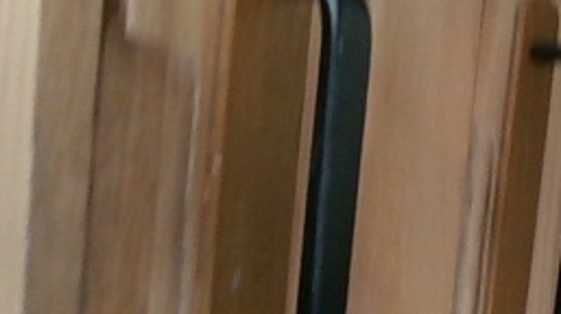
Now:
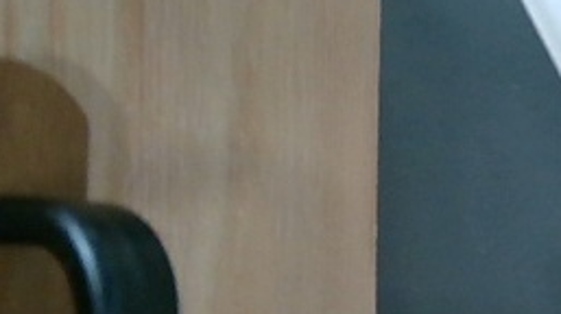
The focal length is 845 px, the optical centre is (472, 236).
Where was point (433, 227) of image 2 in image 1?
out of view
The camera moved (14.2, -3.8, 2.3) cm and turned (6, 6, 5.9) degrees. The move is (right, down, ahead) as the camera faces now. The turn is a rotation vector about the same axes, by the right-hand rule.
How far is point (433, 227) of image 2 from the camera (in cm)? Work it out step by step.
In image 1: out of view, so can't triangulate
Depth ≈ 39.8 cm
